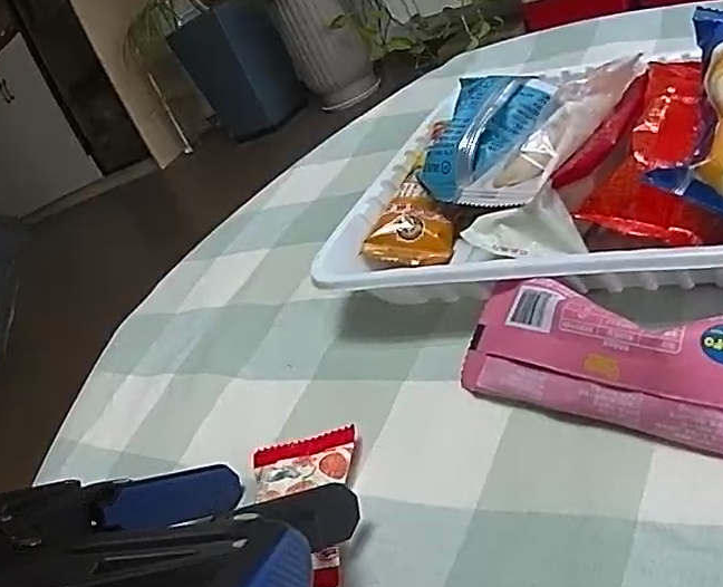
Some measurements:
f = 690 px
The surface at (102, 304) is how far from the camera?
Depth: 2.19 m.
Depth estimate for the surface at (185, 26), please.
Its depth is about 2.43 m.
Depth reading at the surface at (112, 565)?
The depth is 0.15 m.
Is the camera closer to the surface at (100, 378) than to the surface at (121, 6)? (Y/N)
Y
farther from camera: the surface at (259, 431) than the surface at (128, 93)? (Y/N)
N
